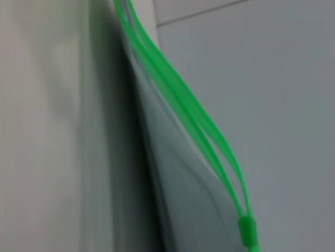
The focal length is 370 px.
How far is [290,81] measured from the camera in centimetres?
40.1

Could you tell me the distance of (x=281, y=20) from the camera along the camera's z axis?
1.364 feet

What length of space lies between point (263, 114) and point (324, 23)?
0.12 meters

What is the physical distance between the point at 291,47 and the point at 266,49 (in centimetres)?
2.7

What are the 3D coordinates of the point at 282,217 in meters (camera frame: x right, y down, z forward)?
(0.119, 0.094, 0.378)

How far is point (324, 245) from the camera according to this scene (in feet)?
1.18

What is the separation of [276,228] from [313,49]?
196 millimetres

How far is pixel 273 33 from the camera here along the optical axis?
415 mm

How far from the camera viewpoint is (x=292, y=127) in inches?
15.43

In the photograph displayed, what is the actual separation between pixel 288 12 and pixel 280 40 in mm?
33

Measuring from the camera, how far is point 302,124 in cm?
39.0

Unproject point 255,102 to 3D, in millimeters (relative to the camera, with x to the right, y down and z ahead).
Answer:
(98, -26, 406)

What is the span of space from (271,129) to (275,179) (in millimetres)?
53

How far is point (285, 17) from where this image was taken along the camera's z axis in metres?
0.41

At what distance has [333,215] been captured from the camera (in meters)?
0.37

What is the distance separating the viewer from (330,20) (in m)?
0.40

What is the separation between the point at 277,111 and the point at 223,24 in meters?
0.12

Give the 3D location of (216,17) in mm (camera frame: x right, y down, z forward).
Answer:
(57, -128, 435)
